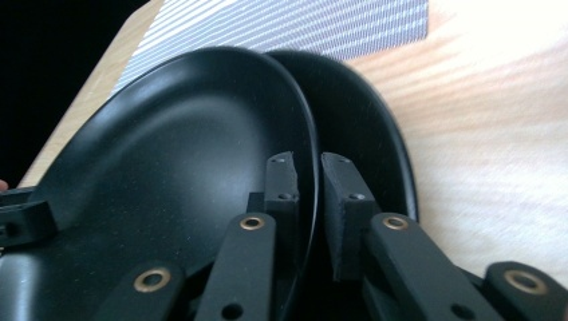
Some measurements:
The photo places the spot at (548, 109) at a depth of 11.2 centimeters.
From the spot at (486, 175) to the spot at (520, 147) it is 1.6 centimeters.
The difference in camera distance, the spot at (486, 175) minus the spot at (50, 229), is -7.2 centimeters.
